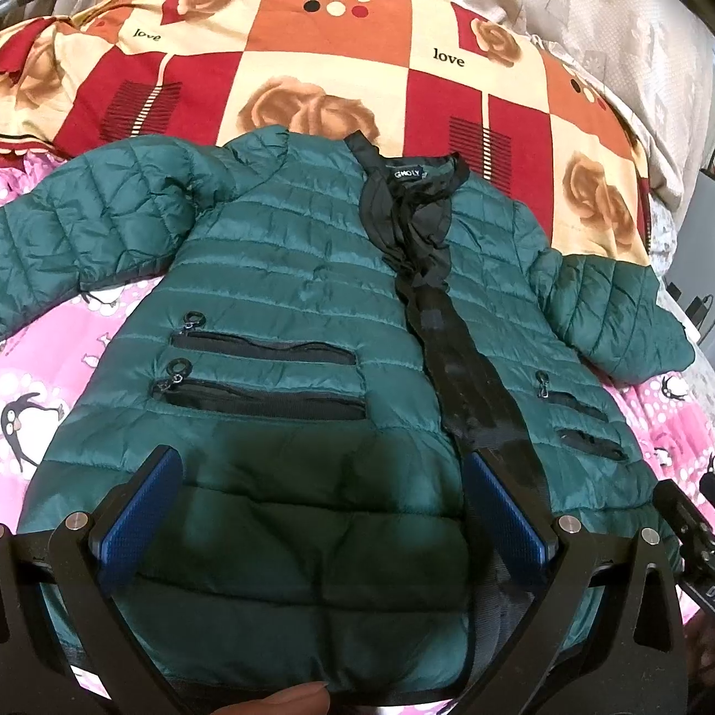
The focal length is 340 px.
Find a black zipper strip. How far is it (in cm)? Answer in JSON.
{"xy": [205, 341], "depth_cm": 19.4}
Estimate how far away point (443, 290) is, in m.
0.319
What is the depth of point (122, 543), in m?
0.066
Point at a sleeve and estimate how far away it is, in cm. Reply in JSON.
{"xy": [111, 219], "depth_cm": 24.1}
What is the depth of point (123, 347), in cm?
17.9
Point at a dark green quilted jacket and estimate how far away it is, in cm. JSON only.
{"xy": [313, 549], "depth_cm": 11.7}
